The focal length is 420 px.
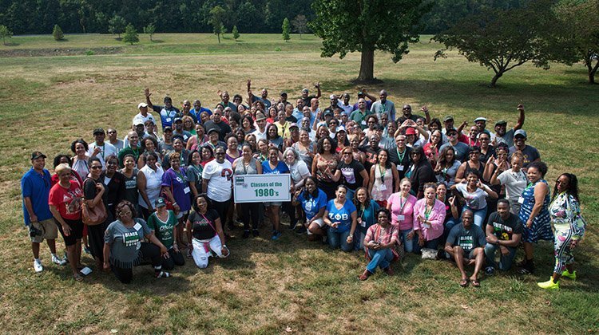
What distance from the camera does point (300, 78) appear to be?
27719 mm

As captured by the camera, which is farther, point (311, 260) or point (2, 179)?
point (2, 179)

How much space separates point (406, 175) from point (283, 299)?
3563mm

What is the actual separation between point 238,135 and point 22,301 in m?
5.07

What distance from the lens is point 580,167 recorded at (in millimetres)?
12594

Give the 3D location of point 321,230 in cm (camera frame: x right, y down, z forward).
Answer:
(43, 124, 838)

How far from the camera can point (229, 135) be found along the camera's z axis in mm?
9570

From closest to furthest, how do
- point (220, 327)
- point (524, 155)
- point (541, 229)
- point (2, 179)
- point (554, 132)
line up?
1. point (220, 327)
2. point (541, 229)
3. point (524, 155)
4. point (2, 179)
5. point (554, 132)

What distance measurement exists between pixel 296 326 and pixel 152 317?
215cm

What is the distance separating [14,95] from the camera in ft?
73.0

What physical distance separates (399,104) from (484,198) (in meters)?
14.6

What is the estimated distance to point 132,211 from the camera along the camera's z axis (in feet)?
22.5

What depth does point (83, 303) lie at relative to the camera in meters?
6.55

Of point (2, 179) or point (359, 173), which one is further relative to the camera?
point (2, 179)

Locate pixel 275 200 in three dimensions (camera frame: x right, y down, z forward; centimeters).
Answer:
(-47, 66, 847)

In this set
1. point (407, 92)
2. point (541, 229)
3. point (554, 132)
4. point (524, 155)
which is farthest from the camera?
point (407, 92)

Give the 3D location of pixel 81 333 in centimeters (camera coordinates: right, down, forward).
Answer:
(-307, 233, 596)

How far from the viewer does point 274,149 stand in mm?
8461

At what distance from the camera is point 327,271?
7.47 meters

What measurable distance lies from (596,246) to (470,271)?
2.82 metres

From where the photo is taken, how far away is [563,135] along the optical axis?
1591 centimetres

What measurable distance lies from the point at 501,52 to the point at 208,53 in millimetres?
33522
